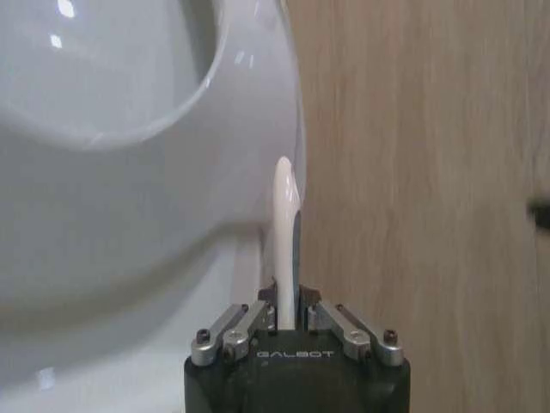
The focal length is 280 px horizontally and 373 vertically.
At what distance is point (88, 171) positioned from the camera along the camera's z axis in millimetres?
164

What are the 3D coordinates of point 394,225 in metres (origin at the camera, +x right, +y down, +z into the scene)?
(0.206, 0.019, 0.493)

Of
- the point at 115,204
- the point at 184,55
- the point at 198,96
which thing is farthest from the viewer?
the point at 184,55

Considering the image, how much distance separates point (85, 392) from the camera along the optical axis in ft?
0.596

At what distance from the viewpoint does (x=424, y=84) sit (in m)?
0.465

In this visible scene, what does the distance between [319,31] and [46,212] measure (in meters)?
0.578

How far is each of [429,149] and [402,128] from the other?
53 mm

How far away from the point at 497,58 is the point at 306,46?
1.167 ft

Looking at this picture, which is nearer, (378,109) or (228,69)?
(228,69)

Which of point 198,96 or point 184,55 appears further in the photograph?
point 184,55

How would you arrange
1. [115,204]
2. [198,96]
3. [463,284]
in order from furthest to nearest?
[463,284] → [198,96] → [115,204]

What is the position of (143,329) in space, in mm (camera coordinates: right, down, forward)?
(-104, 68, 216)

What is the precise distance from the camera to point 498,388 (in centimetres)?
39.4

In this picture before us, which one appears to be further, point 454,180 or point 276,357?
point 454,180

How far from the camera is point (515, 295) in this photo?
0.384m

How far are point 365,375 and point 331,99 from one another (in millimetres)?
525

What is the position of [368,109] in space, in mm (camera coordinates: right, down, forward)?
(170, -145, 529)

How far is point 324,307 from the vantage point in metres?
0.156

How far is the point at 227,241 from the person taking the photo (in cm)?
25.7

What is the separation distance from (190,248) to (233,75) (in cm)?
11.2

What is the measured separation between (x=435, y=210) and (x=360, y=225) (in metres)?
0.130

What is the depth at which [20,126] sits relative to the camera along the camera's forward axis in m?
0.140

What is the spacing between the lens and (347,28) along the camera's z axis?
22.08 inches
